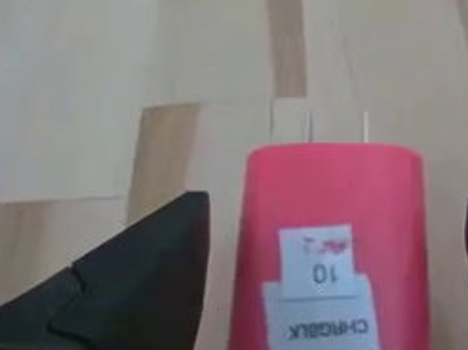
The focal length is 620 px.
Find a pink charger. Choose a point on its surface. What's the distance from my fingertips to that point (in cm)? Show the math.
Where the fingertips would meet: at (340, 213), depth ≈ 10.9 cm
Pink charger: at (328, 330), depth ≈ 9.1 cm
Forward = object depth − fingertip depth = 9.1 − 10.9 = -1.8 cm
Right of the fingertips ≈ -0.4 cm
Down from the fingertips ≈ 1.4 cm
Distance = √(forward² + right² + down²) = √((-1.8)² + (-0.4)² + 1.4²) = 2.3 cm
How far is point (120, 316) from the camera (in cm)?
6.4
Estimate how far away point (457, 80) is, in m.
0.158
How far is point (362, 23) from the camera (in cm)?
17.3
